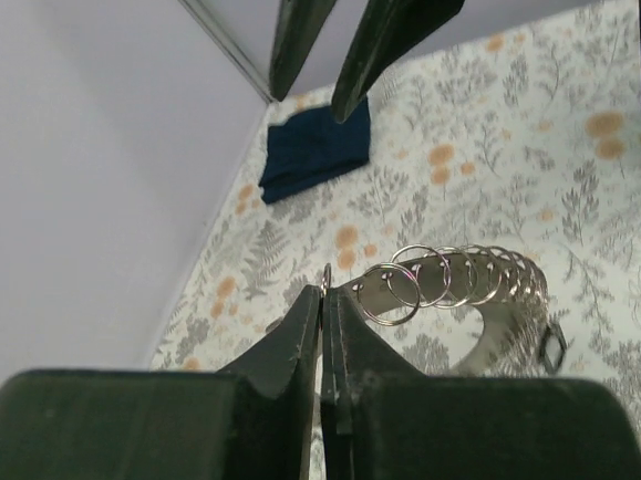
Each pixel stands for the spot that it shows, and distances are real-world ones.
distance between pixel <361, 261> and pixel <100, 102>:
51 cm.
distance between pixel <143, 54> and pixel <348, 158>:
43 cm.
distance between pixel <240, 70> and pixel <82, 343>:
65 cm.
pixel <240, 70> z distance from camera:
97 cm.
